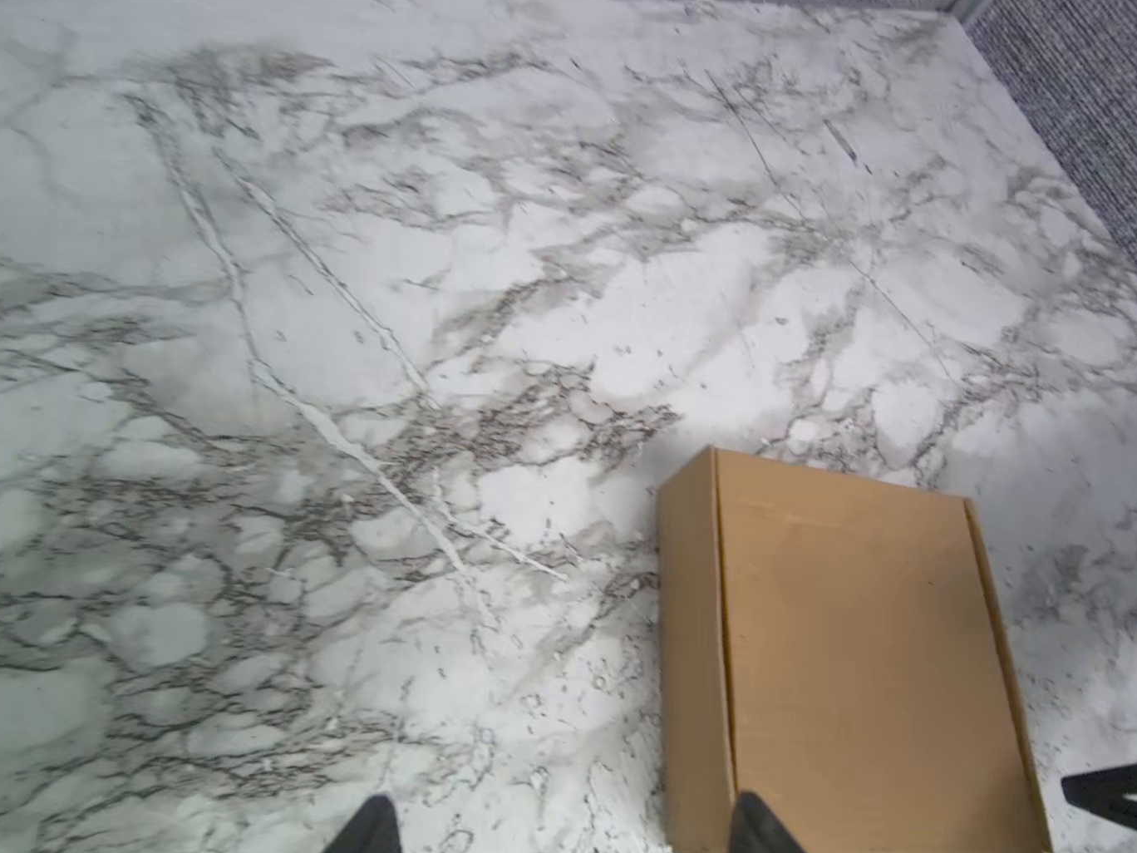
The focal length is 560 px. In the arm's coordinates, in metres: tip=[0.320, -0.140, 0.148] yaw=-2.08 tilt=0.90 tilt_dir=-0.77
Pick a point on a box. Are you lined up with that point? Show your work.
Box: pixel (853, 660)
Going straight down, the gripper lands at: (448, 781)
Offset right in the picture ≈ 0.150 m
Offset up in the picture ≈ 0.041 m
Picture right, in the arm's axes = (cos(yaw), sin(yaw)) = (cos(-2.08), sin(-2.08)) = (-0.487, -0.873)
Picture up, in the arm's axes = (-sin(yaw), cos(yaw)) = (0.873, -0.487)
Move = offset right · picture right + offset up · picture up = 0.150 · (-0.487, -0.873) + 0.041 · (0.873, -0.487) = (-0.037, -0.151) m
New position = tip + move = (0.320, -0.140) + (-0.037, -0.151) = (0.283, -0.291) m
Length of the move = √((-0.037)² + (-0.151)²) = 0.155 m
Lined up (within 0.02 m)? 0.155 ≥ 0.02, so no
